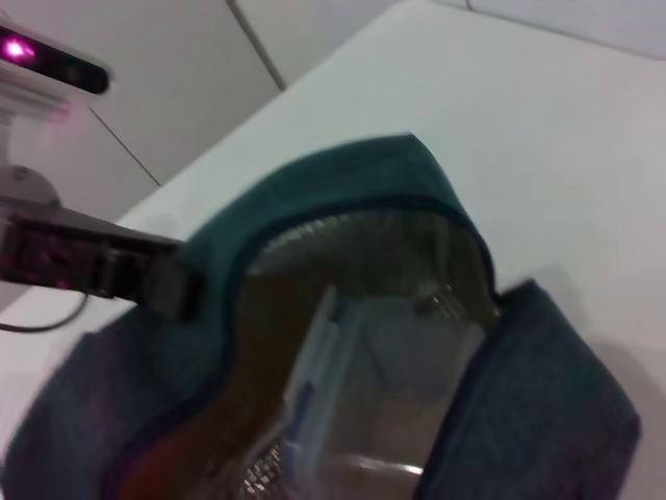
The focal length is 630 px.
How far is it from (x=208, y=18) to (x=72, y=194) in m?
0.484

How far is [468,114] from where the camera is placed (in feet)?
1.787

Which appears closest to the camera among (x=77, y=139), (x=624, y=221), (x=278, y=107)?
(x=624, y=221)

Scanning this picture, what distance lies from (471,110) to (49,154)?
1049 mm

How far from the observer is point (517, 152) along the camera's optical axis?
48.9 centimetres

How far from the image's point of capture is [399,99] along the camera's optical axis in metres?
0.606

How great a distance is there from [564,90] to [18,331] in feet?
1.807

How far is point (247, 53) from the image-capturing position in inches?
52.63

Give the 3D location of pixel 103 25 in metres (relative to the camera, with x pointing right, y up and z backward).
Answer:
(-0.447, 0.431, -1.204)

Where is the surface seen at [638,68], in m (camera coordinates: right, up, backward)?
(0.226, 0.140, -0.483)

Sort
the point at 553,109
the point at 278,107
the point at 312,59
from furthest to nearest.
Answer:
the point at 312,59 > the point at 278,107 > the point at 553,109

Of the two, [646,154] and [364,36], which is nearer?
[646,154]

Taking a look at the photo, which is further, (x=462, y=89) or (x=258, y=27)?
(x=258, y=27)

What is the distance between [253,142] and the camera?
677 mm

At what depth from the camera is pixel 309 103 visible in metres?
0.679

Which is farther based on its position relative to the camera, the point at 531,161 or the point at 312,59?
the point at 312,59

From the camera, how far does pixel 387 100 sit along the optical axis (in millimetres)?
616

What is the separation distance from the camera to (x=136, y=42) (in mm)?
1242

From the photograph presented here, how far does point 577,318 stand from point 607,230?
6.9 cm

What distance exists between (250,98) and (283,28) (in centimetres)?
34.6

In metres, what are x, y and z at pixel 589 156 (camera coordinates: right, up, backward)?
(0.178, 0.069, -0.452)

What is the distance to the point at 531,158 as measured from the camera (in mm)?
478

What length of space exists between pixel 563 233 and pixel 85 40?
1083 millimetres
